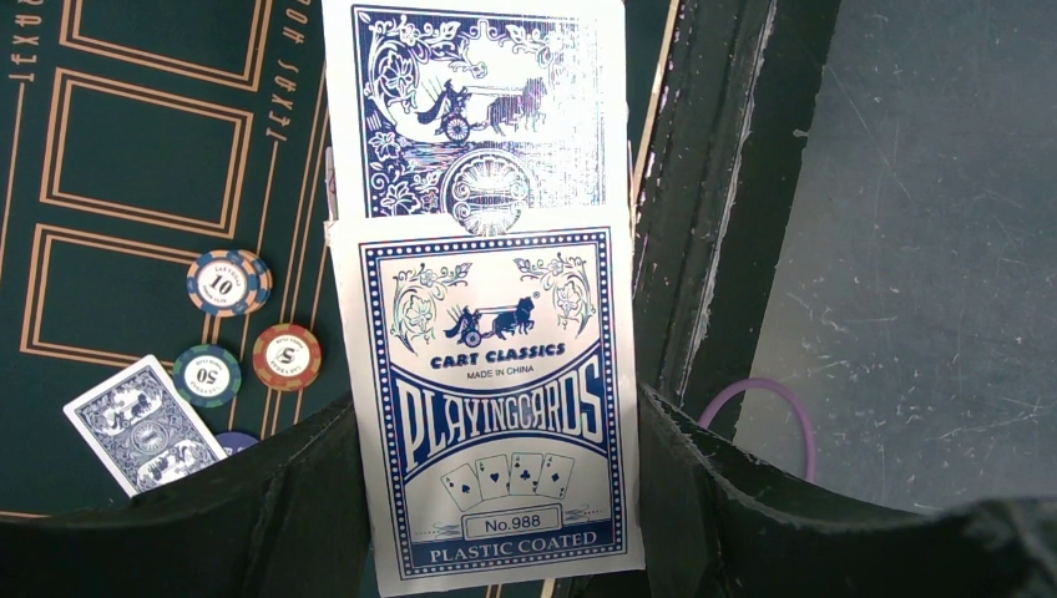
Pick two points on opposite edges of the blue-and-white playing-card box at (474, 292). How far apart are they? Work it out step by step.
Actual span ≈ 6.2 cm
Edge pixels: (340, 298), (629, 287)
Span in the image = √((629 − 340)² + (298 − 287)²) = 289 px
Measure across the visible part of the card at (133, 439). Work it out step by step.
Actual span ≈ 6.4 cm
Edge pixels: (102, 462), (184, 402)
Span in the image = √((184 − 102)² + (462 − 402)²) = 102 px
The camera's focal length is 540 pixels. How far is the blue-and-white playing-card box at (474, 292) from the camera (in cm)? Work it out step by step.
Distance from the camera = focal length × actual span / span in the image = 540 × 6.2 / 289 = 11.6 cm
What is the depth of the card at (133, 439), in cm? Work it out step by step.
Distance from the camera = focal length × actual span / span in the image = 540 × 6.4 / 102 = 33.9 cm
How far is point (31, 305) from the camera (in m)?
0.320
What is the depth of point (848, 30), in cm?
37.8
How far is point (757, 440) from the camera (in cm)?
40.2
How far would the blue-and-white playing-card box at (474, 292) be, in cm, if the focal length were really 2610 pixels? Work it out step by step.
Distance from the camera = focal length × actual span / span in the image = 2610 × 6.2 / 289 = 56.0 cm
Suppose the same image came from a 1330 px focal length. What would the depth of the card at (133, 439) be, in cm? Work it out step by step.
Distance from the camera = focal length × actual span / span in the image = 1330 × 6.4 / 102 = 83.5 cm
